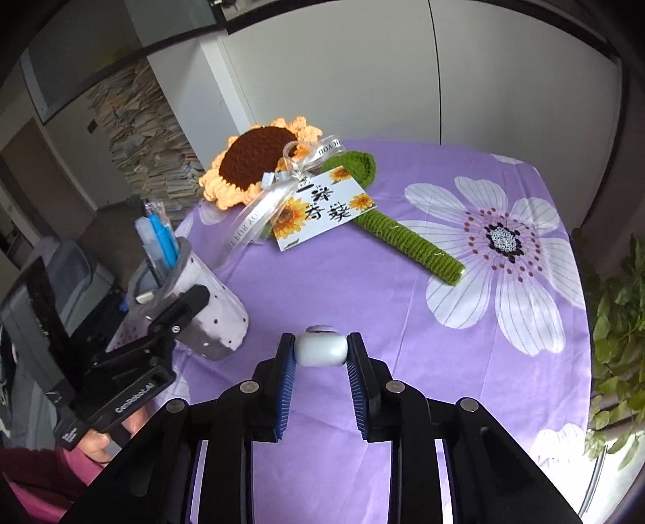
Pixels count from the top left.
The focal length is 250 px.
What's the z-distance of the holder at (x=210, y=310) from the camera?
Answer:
179 millimeters.
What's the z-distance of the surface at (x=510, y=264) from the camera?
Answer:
200 millimeters.
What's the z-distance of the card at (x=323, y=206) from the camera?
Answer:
262 millimeters.
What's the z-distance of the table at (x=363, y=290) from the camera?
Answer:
225 millimeters.
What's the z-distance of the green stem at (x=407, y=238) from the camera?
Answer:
220 millimeters.
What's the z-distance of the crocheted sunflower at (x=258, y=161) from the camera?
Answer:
308 millimeters.
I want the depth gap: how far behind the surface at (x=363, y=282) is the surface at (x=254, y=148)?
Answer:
76 millimeters.
